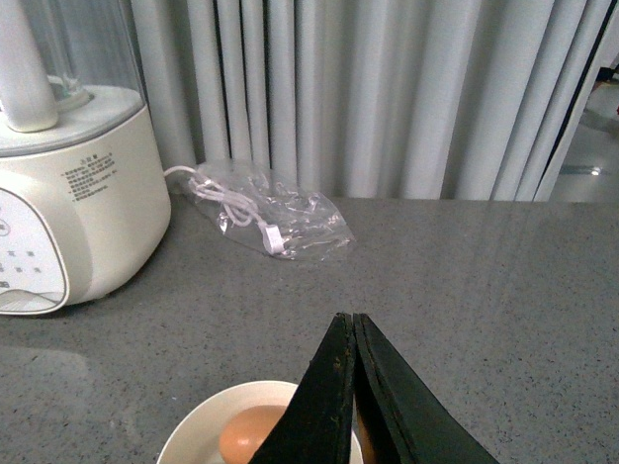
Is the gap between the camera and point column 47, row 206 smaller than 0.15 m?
No.

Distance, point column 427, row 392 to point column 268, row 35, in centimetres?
Best guess: 48.7 cm.

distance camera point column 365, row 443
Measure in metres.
Close to 0.071 m.

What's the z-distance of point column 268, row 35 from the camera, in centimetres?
Approximately 47.3 cm.

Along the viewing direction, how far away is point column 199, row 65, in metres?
Roughly 0.487 m from the viewpoint.

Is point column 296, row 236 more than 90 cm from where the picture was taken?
No.

